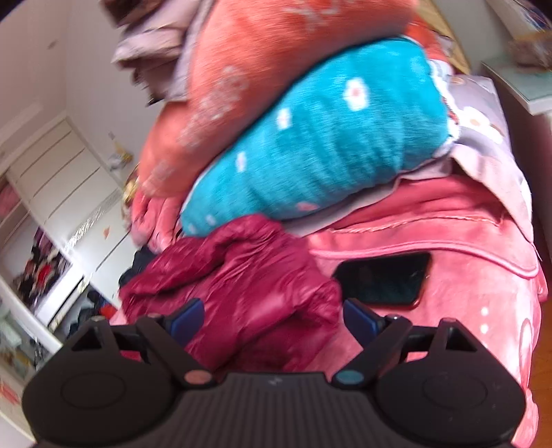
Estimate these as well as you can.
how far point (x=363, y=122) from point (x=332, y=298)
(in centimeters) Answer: 16.4 cm
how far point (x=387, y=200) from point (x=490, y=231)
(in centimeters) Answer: 13.2 cm
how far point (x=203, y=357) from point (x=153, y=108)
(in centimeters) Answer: 147.9 cm
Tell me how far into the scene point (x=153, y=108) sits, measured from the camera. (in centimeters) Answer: 122.0 cm
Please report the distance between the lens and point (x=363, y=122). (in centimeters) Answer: 20.0 cm
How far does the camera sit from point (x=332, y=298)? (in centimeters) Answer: 23.5 cm
